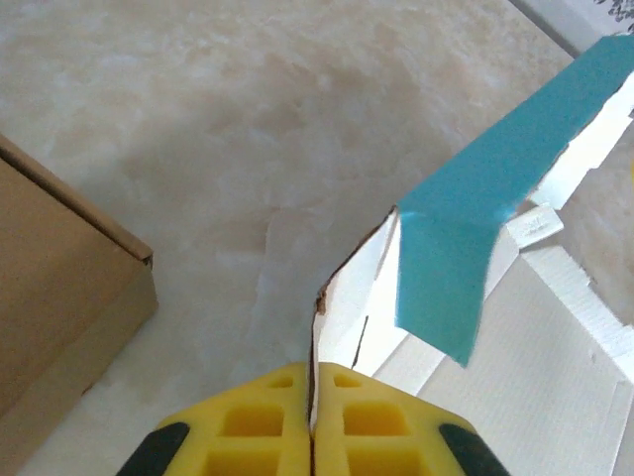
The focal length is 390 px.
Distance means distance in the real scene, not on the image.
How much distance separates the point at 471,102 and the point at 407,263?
1.033 ft

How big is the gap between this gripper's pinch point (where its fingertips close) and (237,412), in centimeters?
2.7

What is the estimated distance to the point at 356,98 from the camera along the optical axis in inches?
11.70

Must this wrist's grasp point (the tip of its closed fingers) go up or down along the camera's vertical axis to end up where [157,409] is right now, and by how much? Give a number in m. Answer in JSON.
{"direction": "down", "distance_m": 0.037}

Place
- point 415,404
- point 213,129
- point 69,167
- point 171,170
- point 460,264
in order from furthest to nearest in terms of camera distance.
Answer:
point 213,129 → point 171,170 → point 69,167 → point 460,264 → point 415,404

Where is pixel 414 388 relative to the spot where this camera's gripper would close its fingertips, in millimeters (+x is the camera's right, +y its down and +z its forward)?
(55, 44, 113)

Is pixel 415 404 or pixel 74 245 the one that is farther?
pixel 74 245

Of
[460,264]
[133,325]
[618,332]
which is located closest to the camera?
[460,264]

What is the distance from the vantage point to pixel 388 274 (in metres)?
0.112

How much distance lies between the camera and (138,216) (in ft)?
0.642

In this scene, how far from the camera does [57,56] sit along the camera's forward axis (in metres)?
0.214

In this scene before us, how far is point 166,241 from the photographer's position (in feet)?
0.643

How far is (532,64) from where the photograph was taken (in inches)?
17.32

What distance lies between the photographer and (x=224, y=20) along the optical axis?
0.276 metres

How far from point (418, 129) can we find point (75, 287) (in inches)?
10.53

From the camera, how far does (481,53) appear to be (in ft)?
1.329

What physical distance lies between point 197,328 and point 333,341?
10.3cm

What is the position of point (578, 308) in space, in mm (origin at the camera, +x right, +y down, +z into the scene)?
(193, 49, 278)

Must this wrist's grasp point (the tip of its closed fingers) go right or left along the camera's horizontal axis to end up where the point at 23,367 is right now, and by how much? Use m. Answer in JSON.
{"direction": "left", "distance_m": 0.084}

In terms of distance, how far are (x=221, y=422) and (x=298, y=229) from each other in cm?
16.8

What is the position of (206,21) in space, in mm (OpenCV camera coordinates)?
(-72, -153, 269)

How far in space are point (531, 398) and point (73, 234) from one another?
0.260m

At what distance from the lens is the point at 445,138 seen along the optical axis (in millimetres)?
320

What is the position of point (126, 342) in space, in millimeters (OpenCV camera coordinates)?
(-80, 44, 168)

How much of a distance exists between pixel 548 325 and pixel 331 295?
0.801 feet

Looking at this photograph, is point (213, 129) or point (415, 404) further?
point (213, 129)

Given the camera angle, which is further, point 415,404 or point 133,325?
point 133,325
